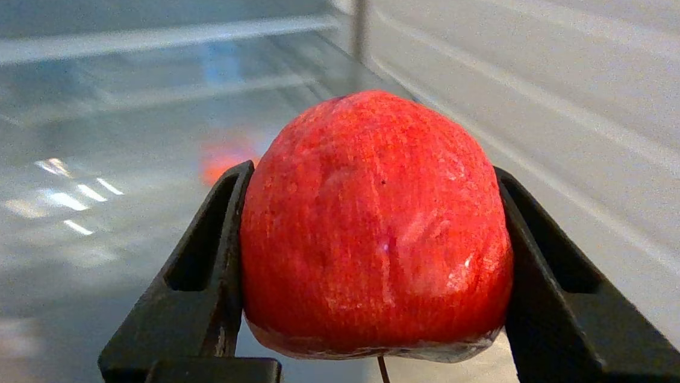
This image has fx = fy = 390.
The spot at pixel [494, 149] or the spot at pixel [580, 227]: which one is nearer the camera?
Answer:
spot at pixel [580, 227]
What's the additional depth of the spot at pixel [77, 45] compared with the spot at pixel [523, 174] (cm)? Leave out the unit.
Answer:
12.1
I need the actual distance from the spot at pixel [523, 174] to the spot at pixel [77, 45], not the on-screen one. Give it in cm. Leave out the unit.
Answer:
51.3
